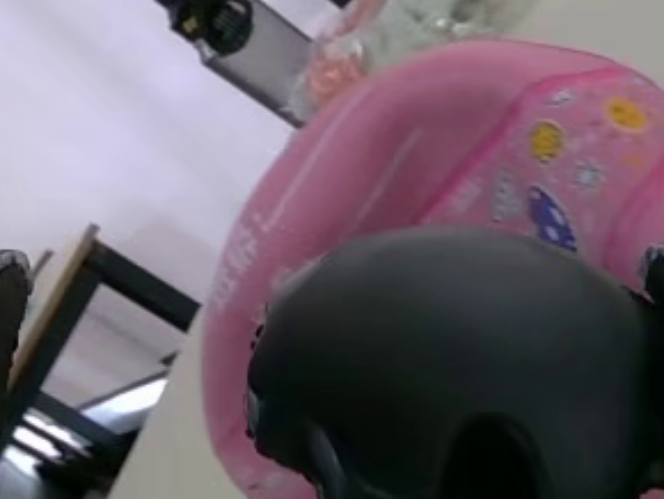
Guess how far the spot at pixel (289,381) is from the lens. (Unit: m)
=> The depth is 0.084 metres.
Camera-to-black handle seen at (452,392) range, in m?
=> The depth is 0.078 metres.
Say whether the spot at pixel (264,184) sits closer to the lens than the spot at pixel (488,349) does.
=> No
The spot at pixel (271,317) is how far from the camera, in m?
=> Somewhere near 0.092 metres.
Taking 0.6 metres as the threshold, is the spot at pixel (381,120) beyond it from the camera?
=> No
What's the camera's distance to the spot at pixel (312,436), in m?
=> That's 0.081 metres.
